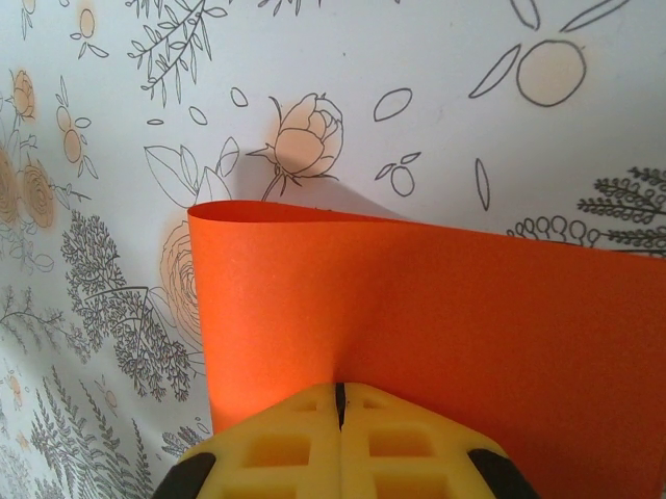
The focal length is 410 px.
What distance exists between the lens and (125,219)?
13.3 centimetres

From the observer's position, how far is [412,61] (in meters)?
0.070

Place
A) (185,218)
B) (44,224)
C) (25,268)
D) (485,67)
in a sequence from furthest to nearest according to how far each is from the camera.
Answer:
1. (25,268)
2. (44,224)
3. (185,218)
4. (485,67)

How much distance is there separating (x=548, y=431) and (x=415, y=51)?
6.9 cm

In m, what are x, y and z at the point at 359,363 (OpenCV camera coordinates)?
(0.005, 0.024, 0.086)

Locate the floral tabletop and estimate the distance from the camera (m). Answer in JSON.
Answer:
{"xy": [416, 104], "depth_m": 0.071}

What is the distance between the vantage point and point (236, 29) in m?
0.091

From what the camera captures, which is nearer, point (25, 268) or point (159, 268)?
point (159, 268)

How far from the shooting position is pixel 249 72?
91 mm

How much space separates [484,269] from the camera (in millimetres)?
68

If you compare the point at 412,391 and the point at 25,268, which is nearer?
the point at 412,391

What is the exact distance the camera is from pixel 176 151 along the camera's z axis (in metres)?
0.111

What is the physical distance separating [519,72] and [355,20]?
0.104ft

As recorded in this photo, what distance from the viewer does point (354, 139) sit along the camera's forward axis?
0.261ft

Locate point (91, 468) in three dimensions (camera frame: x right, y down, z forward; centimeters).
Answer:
(-12.1, 10.9, 19.9)

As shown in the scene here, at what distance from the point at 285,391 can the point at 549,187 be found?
0.227 feet

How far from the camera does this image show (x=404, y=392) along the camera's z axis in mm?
83
